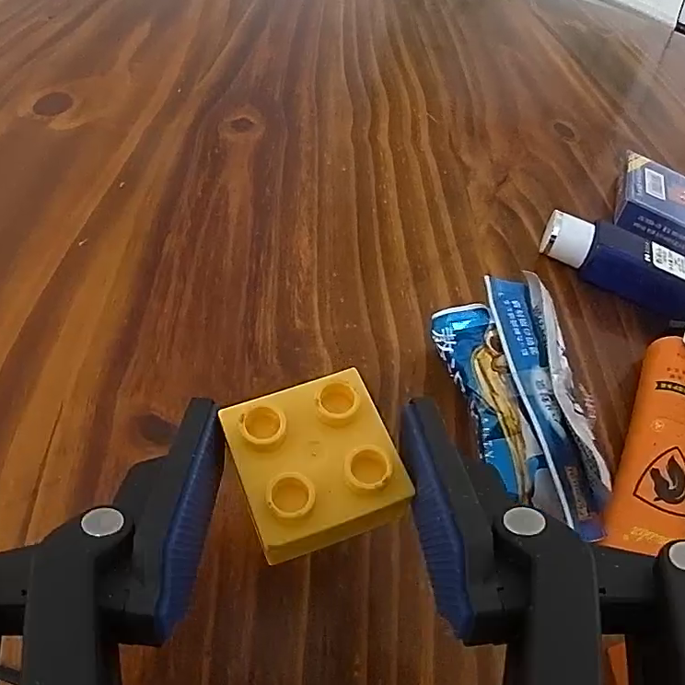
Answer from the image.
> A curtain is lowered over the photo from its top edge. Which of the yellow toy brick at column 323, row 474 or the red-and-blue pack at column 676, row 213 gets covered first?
The red-and-blue pack.
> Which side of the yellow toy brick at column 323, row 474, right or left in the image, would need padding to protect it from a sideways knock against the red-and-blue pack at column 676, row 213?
Right.
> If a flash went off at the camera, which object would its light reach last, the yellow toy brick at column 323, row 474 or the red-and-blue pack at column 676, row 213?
The red-and-blue pack.
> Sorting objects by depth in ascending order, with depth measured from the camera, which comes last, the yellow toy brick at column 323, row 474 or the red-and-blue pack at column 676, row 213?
The red-and-blue pack.
